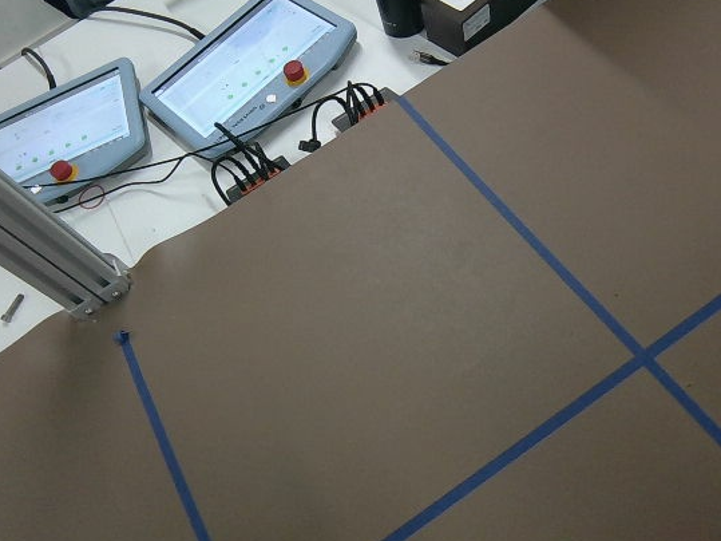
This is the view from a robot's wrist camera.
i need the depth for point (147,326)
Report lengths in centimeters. 66.3 centimeters
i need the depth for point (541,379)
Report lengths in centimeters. 52.9 centimeters
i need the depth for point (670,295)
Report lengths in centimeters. 53.3 centimeters
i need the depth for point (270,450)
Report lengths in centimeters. 56.3 centimeters
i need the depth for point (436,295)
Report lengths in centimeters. 59.2 centimeters
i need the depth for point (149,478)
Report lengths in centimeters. 58.1 centimeters
